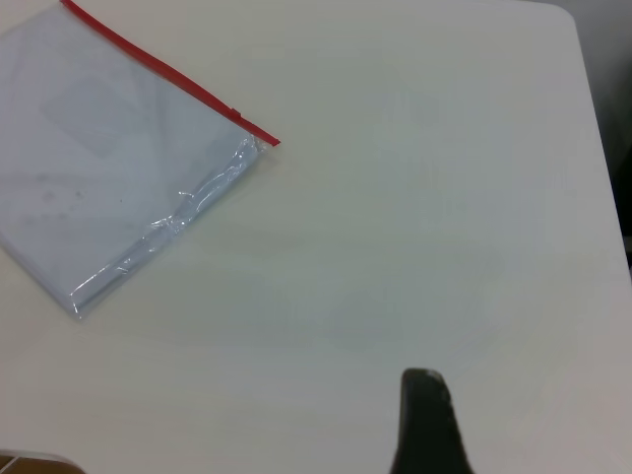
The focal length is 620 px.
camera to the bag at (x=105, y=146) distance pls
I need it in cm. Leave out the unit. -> 57.4
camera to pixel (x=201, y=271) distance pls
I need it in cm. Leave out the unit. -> 51.4
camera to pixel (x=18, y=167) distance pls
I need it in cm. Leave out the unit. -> 55.9
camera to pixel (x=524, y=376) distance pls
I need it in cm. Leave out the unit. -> 48.0
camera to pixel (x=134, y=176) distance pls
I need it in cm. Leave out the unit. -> 55.8
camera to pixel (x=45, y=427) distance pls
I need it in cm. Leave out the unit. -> 44.6
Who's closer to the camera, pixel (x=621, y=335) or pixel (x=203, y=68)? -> pixel (x=621, y=335)
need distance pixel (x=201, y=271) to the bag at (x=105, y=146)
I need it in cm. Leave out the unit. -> 16.1
